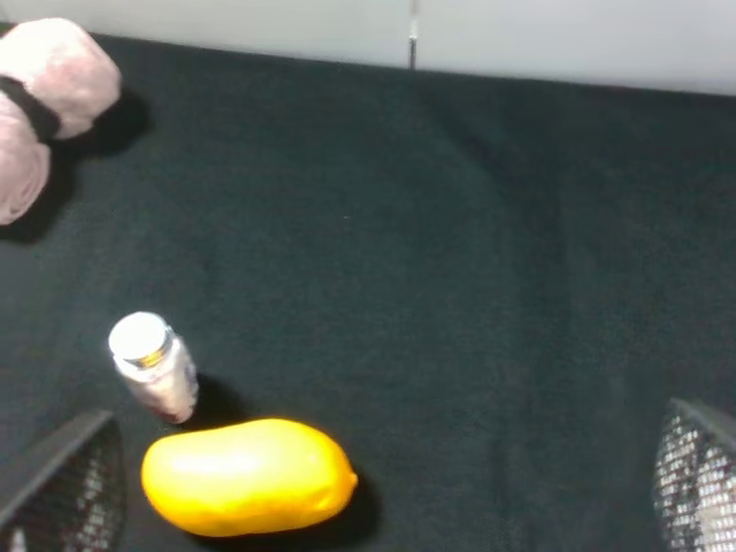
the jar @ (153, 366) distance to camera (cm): 40.0
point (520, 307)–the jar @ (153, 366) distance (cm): 25.9
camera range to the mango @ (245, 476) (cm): 38.4
